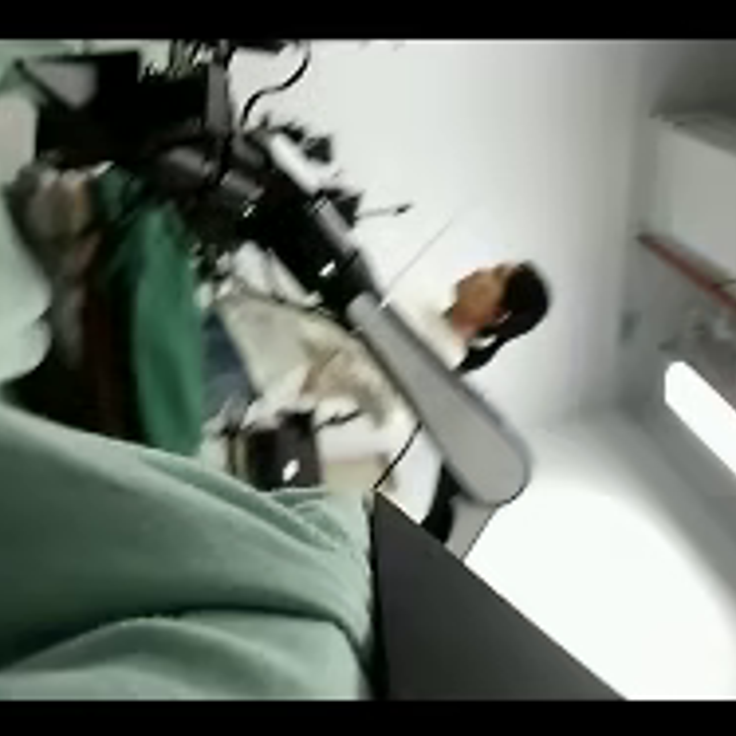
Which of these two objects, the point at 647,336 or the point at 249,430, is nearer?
the point at 249,430

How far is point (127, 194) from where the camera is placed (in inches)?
34.31

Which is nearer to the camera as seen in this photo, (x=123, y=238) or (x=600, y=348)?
(x=123, y=238)

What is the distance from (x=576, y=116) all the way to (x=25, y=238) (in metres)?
4.10

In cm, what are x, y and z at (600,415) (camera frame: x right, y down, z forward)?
(136.0, 27.7, 554.4)

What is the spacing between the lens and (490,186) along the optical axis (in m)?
4.64

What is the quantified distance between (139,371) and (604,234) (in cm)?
438.0

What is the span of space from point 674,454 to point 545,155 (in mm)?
1891

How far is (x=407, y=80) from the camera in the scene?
4275 mm

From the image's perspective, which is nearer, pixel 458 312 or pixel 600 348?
pixel 458 312

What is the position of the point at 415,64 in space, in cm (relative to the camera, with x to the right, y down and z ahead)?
(21.1, -135.8, 425.2)

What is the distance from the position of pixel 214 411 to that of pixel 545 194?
299.8 cm

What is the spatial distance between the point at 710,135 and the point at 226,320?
2.93 m

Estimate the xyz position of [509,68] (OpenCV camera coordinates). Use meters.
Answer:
(0.651, -1.376, 4.368)

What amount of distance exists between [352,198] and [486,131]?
196.2 cm

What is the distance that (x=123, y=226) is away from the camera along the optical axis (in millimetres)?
830

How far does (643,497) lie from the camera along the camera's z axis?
5093 mm

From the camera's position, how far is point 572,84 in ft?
14.70

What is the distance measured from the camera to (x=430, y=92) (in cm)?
433.3

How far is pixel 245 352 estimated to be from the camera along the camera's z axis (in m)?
2.15

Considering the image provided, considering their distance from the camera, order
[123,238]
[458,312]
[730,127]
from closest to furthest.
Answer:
1. [123,238]
2. [458,312]
3. [730,127]

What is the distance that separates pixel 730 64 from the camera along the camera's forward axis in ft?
14.95

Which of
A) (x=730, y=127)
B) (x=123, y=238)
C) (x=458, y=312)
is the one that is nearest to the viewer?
(x=123, y=238)
